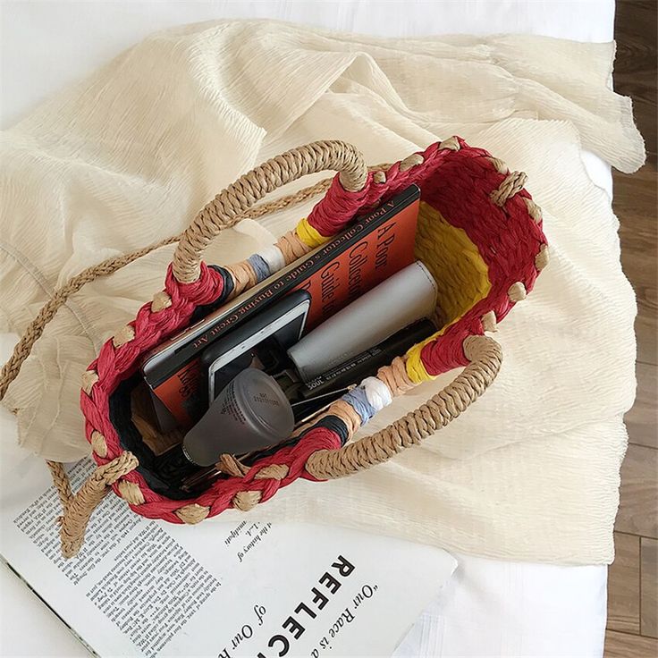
nearest pick (the braided straw handle at (258,189), the smartphone): the braided straw handle
the bag strap loop at (415,418) distance from lens: 22 inches
